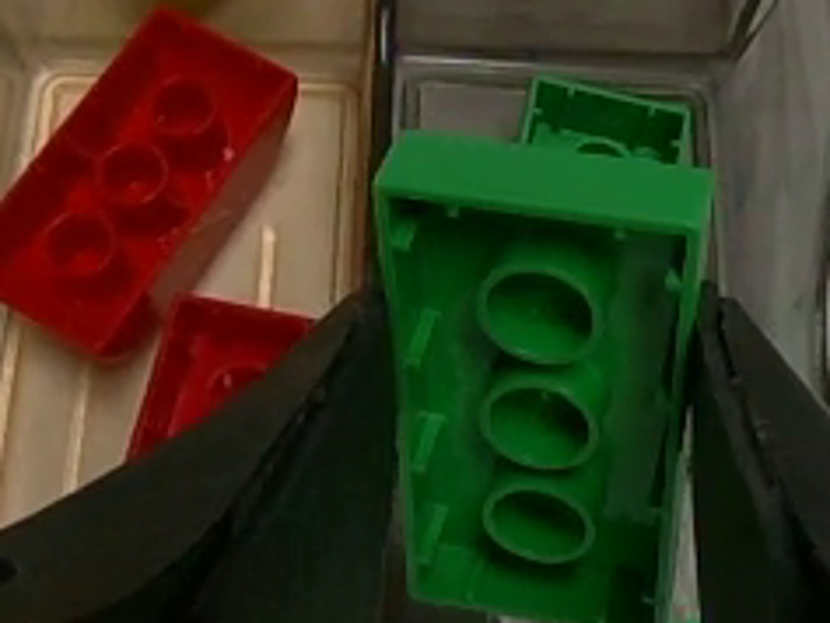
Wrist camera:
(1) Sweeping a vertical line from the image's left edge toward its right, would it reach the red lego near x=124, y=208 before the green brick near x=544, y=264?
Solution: yes
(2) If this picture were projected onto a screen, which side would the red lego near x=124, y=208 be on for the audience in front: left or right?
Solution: left
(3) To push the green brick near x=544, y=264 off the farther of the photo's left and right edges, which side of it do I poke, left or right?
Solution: right
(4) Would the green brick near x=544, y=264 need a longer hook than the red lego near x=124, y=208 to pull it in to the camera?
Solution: no
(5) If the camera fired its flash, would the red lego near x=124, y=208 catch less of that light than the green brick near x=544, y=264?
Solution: yes
